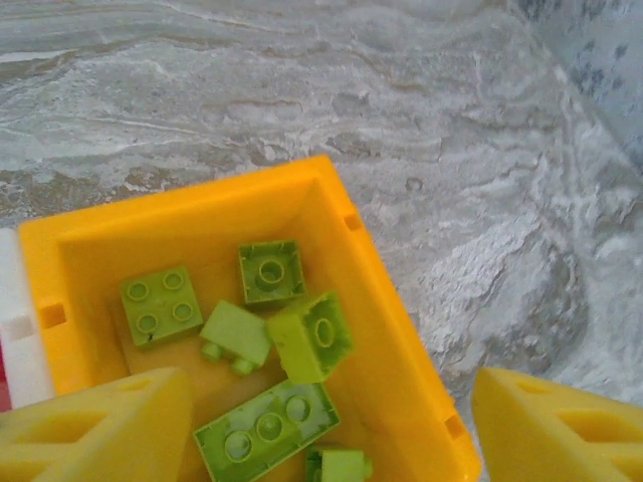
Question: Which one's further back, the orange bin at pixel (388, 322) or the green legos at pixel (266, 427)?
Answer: The green legos

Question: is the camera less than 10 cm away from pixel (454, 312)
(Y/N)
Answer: N

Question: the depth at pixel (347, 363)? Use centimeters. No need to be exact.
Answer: 21 cm

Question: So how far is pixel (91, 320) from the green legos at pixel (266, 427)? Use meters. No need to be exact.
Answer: 0.09 m

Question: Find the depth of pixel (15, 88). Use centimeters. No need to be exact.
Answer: 23 cm

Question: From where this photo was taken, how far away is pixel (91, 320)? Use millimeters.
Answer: 147 mm

